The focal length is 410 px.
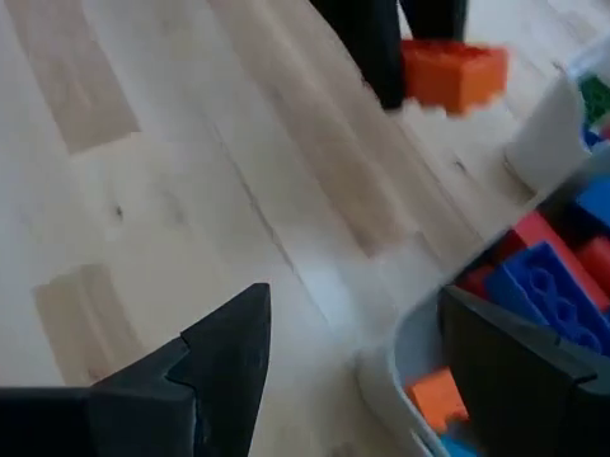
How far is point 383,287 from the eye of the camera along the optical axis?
255mm

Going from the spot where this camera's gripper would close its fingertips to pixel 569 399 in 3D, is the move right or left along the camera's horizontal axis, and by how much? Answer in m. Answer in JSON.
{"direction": "right", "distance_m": 0.023}

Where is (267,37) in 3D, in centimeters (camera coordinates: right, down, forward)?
(-2.9, -14.9, 32.4)

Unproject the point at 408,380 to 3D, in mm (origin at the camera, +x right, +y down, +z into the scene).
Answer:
(58, 84, 226)

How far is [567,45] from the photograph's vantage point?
370mm

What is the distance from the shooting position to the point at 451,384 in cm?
19.5

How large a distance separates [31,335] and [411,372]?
0.672 feet

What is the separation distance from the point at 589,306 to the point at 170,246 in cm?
22.3

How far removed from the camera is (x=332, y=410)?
22.4 centimetres

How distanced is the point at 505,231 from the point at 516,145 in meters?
0.109

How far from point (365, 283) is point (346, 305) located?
0.061 feet

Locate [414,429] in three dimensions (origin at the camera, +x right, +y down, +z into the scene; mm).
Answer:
(45, 83, 168)

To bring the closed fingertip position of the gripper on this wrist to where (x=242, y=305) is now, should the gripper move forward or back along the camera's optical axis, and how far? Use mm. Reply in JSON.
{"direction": "back", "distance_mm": 17}

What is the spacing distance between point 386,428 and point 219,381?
0.183 metres

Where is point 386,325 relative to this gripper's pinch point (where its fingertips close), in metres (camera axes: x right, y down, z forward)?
(0.035, 0.039, 0.137)

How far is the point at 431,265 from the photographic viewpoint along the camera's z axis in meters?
0.265

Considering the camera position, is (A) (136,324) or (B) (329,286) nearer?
(A) (136,324)

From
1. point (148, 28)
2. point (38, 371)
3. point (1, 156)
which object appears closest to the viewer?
point (38, 371)

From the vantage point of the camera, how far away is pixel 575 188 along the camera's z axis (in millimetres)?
230

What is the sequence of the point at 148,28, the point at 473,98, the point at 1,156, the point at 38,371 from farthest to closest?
the point at 148,28 > the point at 1,156 > the point at 38,371 > the point at 473,98

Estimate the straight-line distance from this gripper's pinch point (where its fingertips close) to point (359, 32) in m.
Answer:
0.135

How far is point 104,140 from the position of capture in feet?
0.887

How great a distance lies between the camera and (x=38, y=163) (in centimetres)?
25.8

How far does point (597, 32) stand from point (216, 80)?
364 millimetres

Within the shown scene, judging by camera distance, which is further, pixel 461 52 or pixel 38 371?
pixel 38 371

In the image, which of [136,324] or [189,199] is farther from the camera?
[189,199]

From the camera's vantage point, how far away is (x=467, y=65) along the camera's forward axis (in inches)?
6.74
